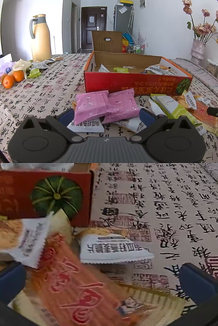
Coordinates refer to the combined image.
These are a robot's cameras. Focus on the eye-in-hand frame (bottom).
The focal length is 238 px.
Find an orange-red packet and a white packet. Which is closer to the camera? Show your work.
Orange-red packet: pixel (77, 291), depth ≈ 17.1 cm
White packet: pixel (112, 250), depth ≈ 19.9 cm
Depths: 17.1 < 19.9
Closer to the camera: orange-red packet
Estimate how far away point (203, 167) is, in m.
0.514
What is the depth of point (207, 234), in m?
0.277
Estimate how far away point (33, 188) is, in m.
0.249
